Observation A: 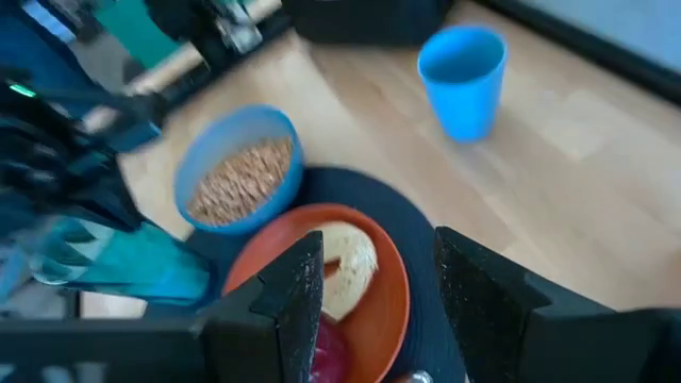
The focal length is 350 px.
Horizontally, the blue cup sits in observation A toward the right.
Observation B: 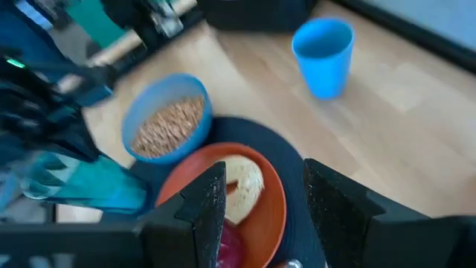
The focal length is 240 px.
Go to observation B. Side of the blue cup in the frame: right.
